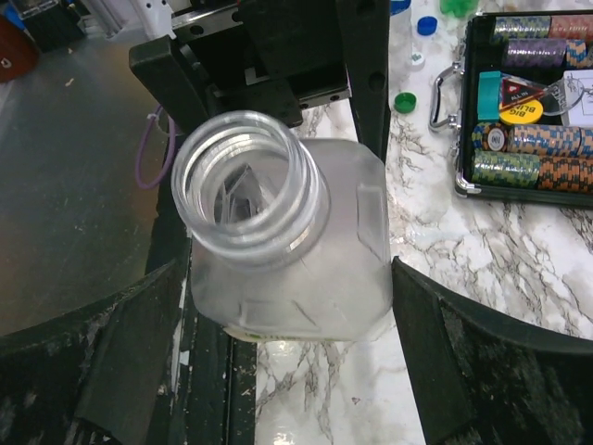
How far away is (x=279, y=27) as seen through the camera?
0.159 m

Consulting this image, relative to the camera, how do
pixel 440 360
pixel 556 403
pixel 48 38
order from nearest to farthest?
pixel 556 403
pixel 440 360
pixel 48 38

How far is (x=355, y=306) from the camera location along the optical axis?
0.406 feet

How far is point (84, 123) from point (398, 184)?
0.558 metres

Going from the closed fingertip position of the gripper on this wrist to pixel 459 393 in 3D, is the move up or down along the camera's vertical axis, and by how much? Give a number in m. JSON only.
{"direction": "down", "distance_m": 0.021}

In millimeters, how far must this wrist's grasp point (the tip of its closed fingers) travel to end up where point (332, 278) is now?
32

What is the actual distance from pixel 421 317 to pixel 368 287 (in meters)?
0.020

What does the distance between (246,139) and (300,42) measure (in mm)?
84

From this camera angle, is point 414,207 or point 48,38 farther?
point 48,38

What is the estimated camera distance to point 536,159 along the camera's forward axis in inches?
15.74

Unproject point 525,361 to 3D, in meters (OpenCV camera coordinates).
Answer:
(0.038, 0.023, 0.061)

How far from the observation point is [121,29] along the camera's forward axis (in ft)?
2.461

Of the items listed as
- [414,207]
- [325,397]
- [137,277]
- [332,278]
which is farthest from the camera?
[137,277]

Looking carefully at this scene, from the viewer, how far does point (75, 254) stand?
0.526 m

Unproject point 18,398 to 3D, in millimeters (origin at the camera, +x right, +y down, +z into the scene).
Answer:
(-50, 31, 64)

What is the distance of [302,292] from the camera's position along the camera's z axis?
122mm

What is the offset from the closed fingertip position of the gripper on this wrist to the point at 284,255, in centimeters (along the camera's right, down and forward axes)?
(0.2, -1.0, -3.6)

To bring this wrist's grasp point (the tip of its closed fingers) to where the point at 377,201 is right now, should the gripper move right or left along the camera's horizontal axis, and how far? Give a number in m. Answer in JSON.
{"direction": "right", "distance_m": 0.035}

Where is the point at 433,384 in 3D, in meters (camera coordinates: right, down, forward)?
(0.038, 0.045, 0.103)

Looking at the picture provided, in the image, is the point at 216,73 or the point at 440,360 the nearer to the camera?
the point at 440,360

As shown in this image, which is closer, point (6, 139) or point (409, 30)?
point (409, 30)

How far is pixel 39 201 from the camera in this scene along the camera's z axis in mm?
587

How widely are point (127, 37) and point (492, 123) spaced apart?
70.5 centimetres

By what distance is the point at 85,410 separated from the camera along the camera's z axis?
8.3cm

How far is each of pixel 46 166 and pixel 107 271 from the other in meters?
0.263

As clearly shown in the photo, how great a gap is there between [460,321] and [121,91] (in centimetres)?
72.8

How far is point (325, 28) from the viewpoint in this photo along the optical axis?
0.163 m
